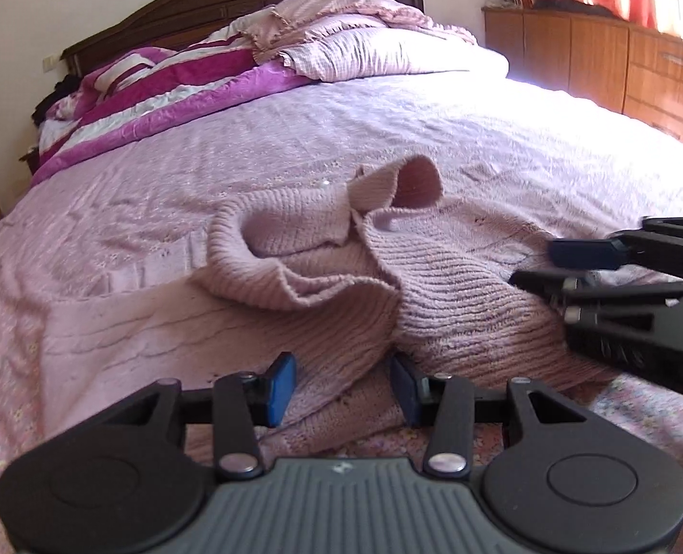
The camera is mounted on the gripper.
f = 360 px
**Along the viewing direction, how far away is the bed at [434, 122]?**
57.3 cm

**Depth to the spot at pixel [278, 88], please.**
102.3 cm

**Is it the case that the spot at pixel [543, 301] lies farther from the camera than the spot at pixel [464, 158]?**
no

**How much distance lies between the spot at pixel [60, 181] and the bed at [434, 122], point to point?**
102.0 cm

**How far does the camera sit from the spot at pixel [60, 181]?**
78.8 cm

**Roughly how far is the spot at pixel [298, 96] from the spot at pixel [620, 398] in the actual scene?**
102.6 cm

